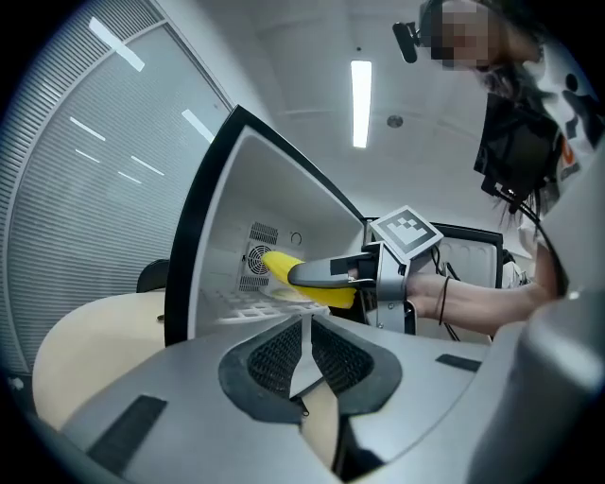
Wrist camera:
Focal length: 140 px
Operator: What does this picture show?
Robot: A fisheye view from a gripper shows another hand-held gripper holding a yellow object by an open white compartment with a black rim, with a person at the right.
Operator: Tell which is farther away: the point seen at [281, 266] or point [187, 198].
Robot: The point seen at [281, 266].
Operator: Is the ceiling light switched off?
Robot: No, the ceiling light is on.
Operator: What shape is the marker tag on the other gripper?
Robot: The marker tag is square.
